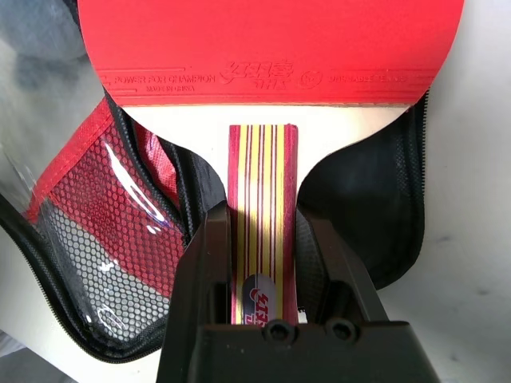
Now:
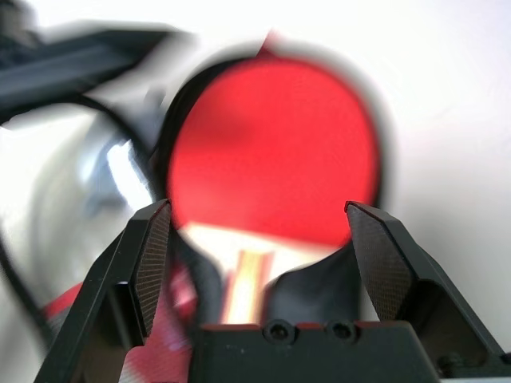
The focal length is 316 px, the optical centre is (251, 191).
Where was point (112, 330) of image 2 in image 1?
on the gripper
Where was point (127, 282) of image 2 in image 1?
on the gripper
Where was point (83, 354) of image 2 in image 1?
on the gripper
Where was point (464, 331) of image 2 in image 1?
on the gripper
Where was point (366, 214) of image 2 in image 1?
on the gripper
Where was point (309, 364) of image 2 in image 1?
on the gripper
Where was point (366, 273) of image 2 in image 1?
on the gripper
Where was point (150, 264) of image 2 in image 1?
on the gripper
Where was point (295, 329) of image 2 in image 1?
on the gripper
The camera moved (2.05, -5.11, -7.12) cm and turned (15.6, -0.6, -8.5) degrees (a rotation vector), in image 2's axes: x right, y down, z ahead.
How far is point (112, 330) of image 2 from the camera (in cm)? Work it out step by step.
In image 1: it moves with the camera, so can't triangulate
Depth ≈ 7.8 cm
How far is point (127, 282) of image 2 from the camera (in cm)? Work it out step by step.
In image 1: it moves with the camera, so can't triangulate
Depth ≈ 7.9 cm
